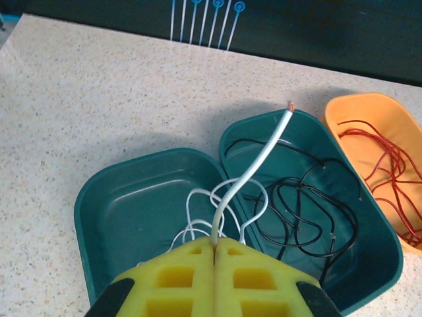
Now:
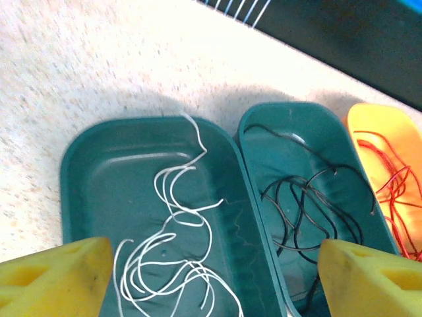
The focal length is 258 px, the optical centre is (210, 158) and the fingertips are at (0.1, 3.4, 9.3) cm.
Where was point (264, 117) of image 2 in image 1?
[244, 132]
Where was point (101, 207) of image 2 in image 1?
[116, 239]
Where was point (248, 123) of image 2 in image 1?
[230, 141]
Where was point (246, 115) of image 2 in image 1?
[225, 135]
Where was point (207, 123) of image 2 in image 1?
[189, 151]
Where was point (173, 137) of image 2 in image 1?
[164, 168]
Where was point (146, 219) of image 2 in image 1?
[156, 242]
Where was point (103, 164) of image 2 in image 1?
[113, 201]
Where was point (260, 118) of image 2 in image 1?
[241, 133]
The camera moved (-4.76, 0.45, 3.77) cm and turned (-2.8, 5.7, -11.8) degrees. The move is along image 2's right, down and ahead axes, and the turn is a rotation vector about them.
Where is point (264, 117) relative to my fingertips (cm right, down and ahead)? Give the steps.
Same point in image 1: (244, 132)
Lens distortion: small
Corrected for the turn = (244, 132) rotated by (2.8, -5.7, 11.8) degrees = (224, 124)
Disparity in x = 224 − 264 = -40 px
Pixels from centre = 224 − 210 = 14 px
Depth = (focal length × move right − pixels from centre × move ahead) / disparity = (258 × (-4.76) − 14 × 3.77) / (-40) = (-1228.08 − 52.78) / (-40) = -1280.86 / (-40) = 32.0 cm
Right of the camera = (x − centre x) × depth / focal length = (264 − 210) × 32.0 / 258 = 6.7 cm
Down from the camera = (y − centre y) × depth / focal length = (117 − 158) × 32.0 / 258 = -5.1 cm
Offset = (right, down, depth) − fingertips = (6.7, -5.1, 32.0) − (0.1, 3.4, 9.3) = (6.6, -8.5, 22.7) cm
Between the fingers? no
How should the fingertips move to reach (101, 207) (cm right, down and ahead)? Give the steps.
Same point in image 1: (116, 239)
Lens distortion: small
Corrected for the turn = (116, 239) rotated by (2.8, -5.7, 11.8) degrees = (73, 205)
Disparity in x = 73 − 101 = -28 px
Pixels from centre = 73 − 210 = -137 px
Depth = (focal length × move right − pixels from centre × move ahead) / disparity = (258 × (-4.76) − (-137) × 3.77) / (-28) = (-1228.08 − (-516.49)) / (-28) = -711.59 / (-28) = 25.4 cm
Right of the camera = (x − centre x) × depth / focal length = (101 − 210) × 25.4 / 258 = -10.7 cm
Down from the camera = (y − centre y) × depth / focal length = (207 − 158) × 25.4 / 258 = 4.8 cm
Offset = (right, down, depth) − fingertips = (-10.7, 4.8, 25.4) − (0.1, 3.4, 9.3) = (-10.8, 1.4, 16.1) cm
Between the fingers? no
